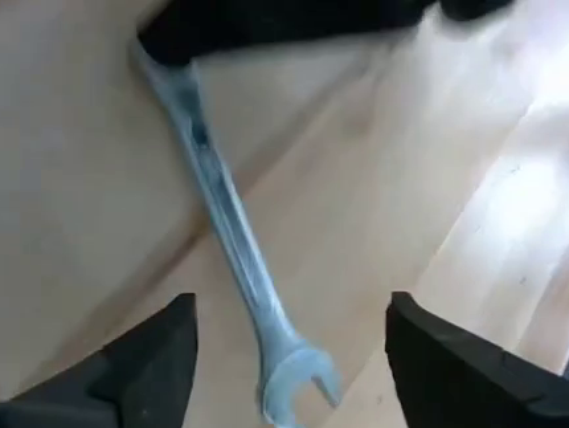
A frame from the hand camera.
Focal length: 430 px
How much reach is still needed along the approach axis to get level with the silver wrench at (233,239) in cm? Number only. 4.6
Is the closest approach of the TCP's axis to the silver wrench at (233,239) within 3.4 cm? Reply YES or NO. YES.
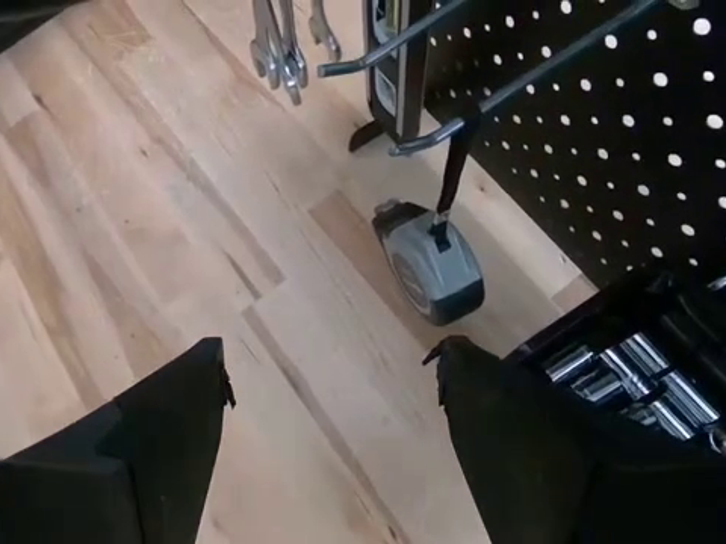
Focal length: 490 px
How much reach is still needed along the approach axis to get level with the small black box at (645,370) in cm? Number only. 11.5
